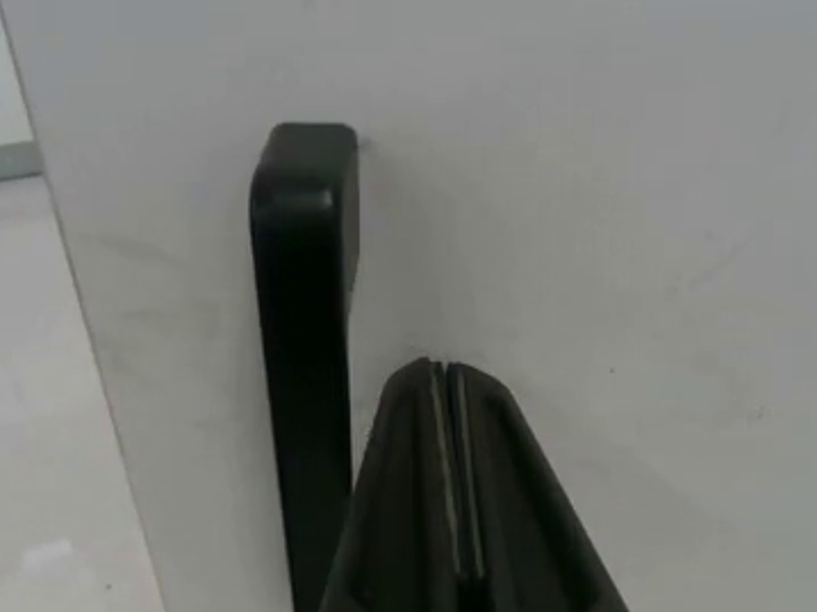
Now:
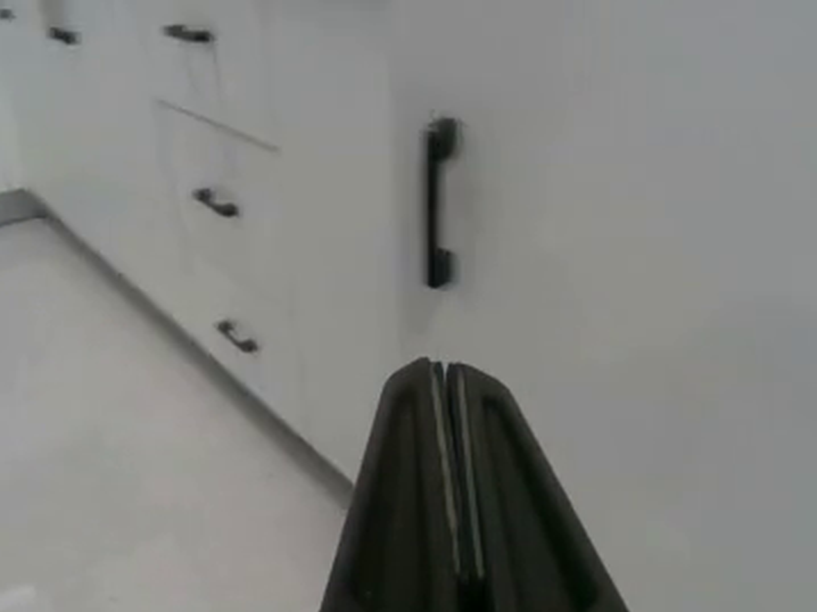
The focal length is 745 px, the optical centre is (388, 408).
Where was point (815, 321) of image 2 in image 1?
out of view
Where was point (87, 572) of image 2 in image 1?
[94, 553]
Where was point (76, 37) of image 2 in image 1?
out of view
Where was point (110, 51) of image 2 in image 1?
out of view
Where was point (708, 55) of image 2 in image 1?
out of view
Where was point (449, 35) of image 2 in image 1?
out of view
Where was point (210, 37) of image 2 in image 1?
out of view
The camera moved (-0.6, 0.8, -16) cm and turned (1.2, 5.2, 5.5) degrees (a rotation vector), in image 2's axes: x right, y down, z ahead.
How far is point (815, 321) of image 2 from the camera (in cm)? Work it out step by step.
Match in image 1: out of view, so can't triangulate
Estimated depth ≈ 41.7 cm
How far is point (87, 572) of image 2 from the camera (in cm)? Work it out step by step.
Match in image 1: (94, 553)
Lens distortion: small
With the camera's turn undone = (94, 553) rotated by (-1.2, -5.2, -5.5) degrees = (28, 608)
Shift in x = 28 − 87 = -59 px
Pixels from centre = 28 − 388 = -360 px
Depth = (focal length × move right − pixels from centre × move ahead) / shift = (745 × (-0.6) − (-360) × (-16)) / (-59) = (-447 − 5760) / (-59) = -6207 / (-59) = 105.2 cm
